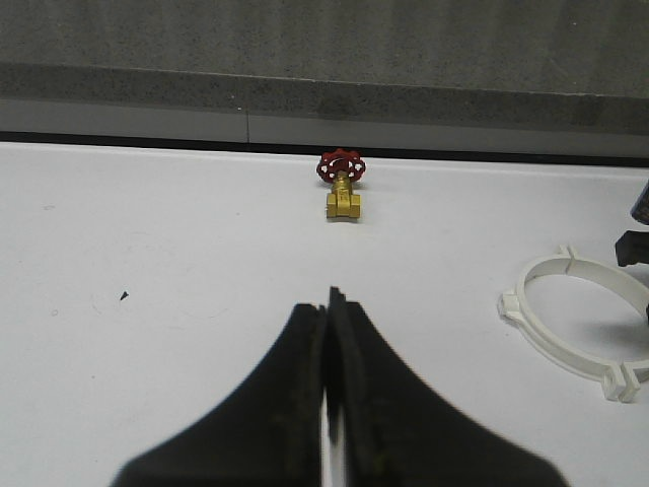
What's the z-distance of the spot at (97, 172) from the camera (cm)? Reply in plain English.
The z-distance from the camera to the spot at (97, 172) is 54.3 cm.
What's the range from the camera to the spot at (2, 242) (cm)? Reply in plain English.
The range from the camera to the spot at (2, 242) is 45.4 cm.
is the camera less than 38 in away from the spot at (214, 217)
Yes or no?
yes
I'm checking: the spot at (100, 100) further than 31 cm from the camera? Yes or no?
yes
